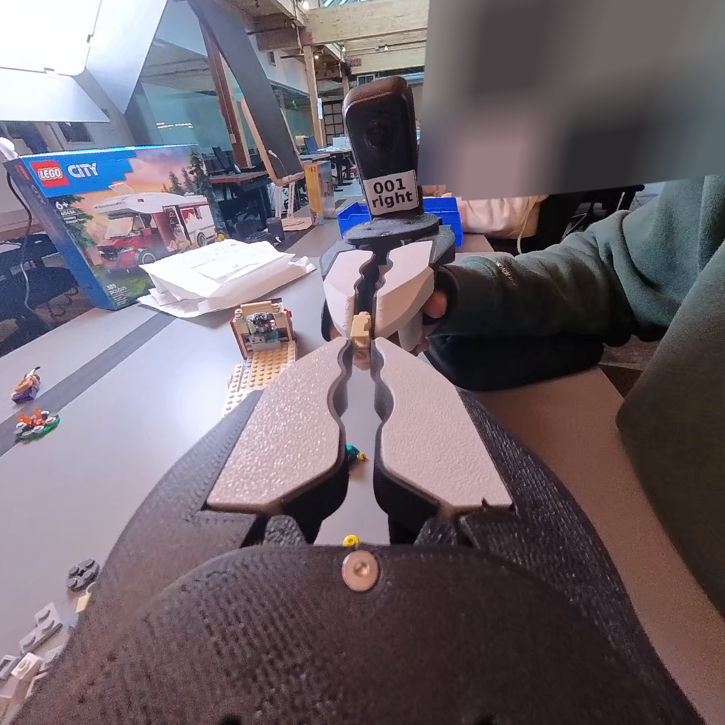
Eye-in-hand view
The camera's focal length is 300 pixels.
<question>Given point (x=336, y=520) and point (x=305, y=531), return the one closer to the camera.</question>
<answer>Between point (x=336, y=520) and point (x=305, y=531), the one closer to the camera is point (x=305, y=531).</answer>
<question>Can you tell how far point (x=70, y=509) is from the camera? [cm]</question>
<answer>The depth of point (x=70, y=509) is 22.8 centimeters.</answer>
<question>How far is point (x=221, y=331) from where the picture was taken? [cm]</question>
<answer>The camera sees point (x=221, y=331) at a depth of 44.1 centimeters.</answer>
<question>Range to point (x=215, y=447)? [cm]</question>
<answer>As far as I can tell, point (x=215, y=447) is 7.6 centimeters from the camera.</answer>
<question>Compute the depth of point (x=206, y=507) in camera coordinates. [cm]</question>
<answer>The camera depth at point (x=206, y=507) is 6.3 centimeters.</answer>
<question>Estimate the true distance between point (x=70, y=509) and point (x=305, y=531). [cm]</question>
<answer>Straight-line distance, point (x=70, y=509) to point (x=305, y=531): 26.8 centimeters.</answer>
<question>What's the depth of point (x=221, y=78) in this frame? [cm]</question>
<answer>Along the camera's viewing axis, point (x=221, y=78) is 417.2 centimeters out.</answer>
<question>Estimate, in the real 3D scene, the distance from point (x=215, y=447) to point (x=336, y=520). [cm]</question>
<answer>The real-world distance between point (x=215, y=447) and point (x=336, y=520) is approximately 15.9 centimeters.</answer>
